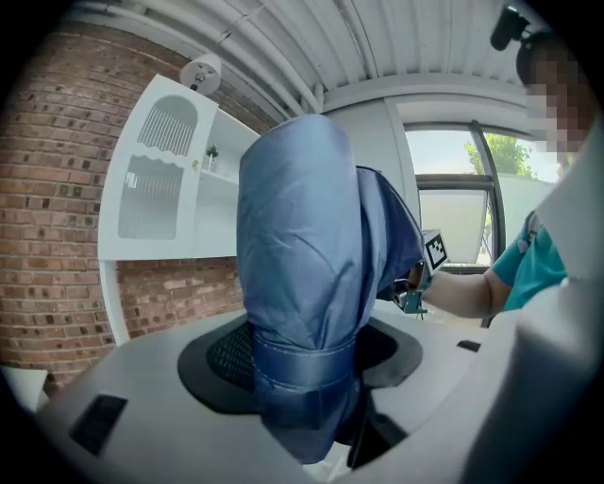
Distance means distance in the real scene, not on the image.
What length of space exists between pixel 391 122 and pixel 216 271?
179.4 centimetres

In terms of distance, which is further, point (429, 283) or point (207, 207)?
point (207, 207)

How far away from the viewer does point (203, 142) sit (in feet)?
1.32

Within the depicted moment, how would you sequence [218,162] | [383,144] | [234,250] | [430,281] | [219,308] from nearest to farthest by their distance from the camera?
[430,281]
[234,250]
[218,162]
[219,308]
[383,144]

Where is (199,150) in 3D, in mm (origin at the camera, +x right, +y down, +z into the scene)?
(-360, -330, 397)

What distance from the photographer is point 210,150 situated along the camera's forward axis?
1.693 ft

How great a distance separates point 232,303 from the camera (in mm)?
889

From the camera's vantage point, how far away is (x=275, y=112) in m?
1.09

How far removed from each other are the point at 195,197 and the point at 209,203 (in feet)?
0.99

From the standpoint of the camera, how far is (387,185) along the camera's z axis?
0.07 meters

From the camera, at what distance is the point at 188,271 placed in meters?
0.65

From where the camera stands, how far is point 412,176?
33.66 inches

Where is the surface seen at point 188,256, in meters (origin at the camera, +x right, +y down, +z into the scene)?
(-0.369, 0.046, 0.401)

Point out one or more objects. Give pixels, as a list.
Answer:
- umbrella (302, 275)

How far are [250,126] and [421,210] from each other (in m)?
1.68

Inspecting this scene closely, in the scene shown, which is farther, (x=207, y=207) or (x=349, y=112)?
(x=349, y=112)

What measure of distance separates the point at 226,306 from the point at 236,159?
37.86 inches

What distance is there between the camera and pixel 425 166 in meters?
1.03
